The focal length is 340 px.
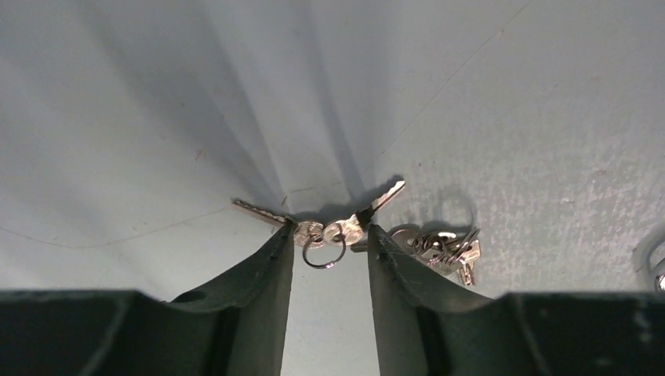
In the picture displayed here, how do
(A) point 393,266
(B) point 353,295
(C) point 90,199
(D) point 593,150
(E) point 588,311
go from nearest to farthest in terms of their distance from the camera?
(E) point 588,311
(A) point 393,266
(D) point 593,150
(C) point 90,199
(B) point 353,295

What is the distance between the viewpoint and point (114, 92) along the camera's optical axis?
0.110 metres

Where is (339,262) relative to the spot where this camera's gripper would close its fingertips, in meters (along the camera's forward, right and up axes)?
(0.016, 0.004, -0.017)

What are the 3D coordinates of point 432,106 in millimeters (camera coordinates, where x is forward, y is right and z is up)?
(111, 32, 27)

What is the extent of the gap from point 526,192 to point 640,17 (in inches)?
2.54

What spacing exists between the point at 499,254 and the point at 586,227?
37mm

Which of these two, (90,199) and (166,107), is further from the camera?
(90,199)

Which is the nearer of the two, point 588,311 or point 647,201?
point 588,311

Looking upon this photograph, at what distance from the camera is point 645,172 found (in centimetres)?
12.6

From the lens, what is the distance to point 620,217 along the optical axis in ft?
0.466

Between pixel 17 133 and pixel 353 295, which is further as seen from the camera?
pixel 353 295

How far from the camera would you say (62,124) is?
11.8cm

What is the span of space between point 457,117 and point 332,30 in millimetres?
50

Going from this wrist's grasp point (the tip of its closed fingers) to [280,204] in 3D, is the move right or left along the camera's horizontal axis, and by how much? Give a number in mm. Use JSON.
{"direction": "left", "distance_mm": 21}

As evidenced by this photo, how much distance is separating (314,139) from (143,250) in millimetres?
107

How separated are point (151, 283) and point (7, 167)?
83 mm

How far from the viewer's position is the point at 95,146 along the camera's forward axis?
0.406 feet

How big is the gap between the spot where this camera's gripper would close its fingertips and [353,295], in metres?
0.054

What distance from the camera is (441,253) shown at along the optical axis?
148 millimetres

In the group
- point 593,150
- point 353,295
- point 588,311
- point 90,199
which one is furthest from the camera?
point 353,295

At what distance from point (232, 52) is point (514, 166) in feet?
0.349

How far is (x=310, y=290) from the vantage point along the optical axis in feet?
0.596

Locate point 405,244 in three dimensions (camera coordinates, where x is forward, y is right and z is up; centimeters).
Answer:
(15.1, 3.2, -2.5)

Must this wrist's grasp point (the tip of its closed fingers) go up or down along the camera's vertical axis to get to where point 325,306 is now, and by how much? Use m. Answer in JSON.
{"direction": "down", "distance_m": 0.048}

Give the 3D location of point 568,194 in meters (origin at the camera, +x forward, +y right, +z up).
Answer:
(0.134, 0.094, -0.003)

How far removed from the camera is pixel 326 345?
224 millimetres

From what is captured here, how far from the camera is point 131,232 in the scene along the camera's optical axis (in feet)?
0.506
